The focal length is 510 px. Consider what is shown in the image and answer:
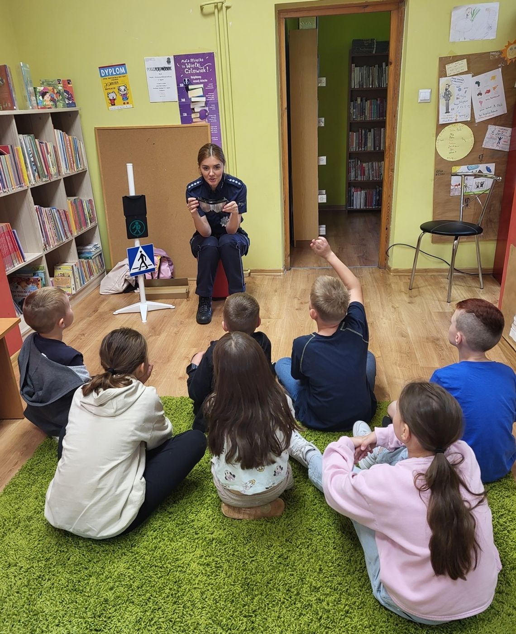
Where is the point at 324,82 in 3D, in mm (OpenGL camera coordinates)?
(701, 2475, -5352)

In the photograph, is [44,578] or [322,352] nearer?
[44,578]

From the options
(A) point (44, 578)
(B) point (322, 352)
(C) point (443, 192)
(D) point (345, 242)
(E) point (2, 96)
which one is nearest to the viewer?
(A) point (44, 578)

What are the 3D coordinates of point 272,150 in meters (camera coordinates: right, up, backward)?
(0.11, 1.26, -3.85)

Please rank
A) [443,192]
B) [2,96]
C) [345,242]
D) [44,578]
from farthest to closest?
[345,242]
[443,192]
[2,96]
[44,578]

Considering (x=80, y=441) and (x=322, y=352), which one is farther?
(x=322, y=352)

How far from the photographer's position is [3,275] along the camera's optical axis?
281 centimetres

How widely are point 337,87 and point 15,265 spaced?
4648 mm

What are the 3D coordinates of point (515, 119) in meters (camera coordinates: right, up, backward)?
(1.77, 1.36, -3.49)

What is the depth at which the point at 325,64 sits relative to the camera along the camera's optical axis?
616 centimetres

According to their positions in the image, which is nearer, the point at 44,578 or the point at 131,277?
the point at 44,578

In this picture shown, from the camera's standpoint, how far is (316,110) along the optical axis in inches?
181

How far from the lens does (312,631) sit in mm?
1382

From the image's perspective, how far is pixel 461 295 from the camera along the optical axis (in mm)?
3611

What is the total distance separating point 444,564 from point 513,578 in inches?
18.7

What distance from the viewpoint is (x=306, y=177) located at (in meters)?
4.79

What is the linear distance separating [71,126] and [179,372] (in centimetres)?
237

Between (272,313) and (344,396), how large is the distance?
1.48 meters

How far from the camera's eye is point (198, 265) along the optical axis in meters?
3.51

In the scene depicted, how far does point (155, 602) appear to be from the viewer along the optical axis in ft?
4.88

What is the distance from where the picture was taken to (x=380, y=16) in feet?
19.5

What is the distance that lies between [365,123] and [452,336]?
5145 millimetres

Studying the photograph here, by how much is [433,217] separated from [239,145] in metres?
1.58
